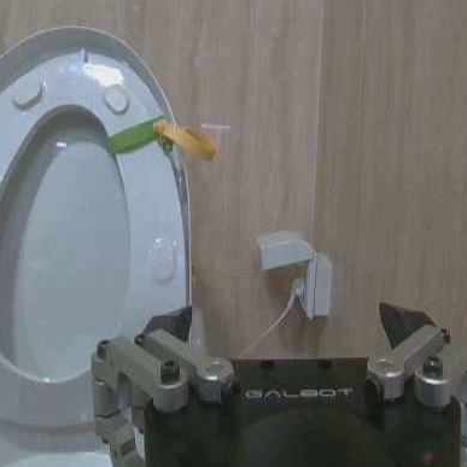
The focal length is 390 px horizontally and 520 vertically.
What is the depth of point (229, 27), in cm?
92.6
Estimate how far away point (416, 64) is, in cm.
54.9
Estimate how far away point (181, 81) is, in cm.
91.0
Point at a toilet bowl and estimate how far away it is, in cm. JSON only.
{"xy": [45, 249], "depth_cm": 60.6}
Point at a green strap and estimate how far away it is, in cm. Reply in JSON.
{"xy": [141, 134], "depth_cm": 60.5}
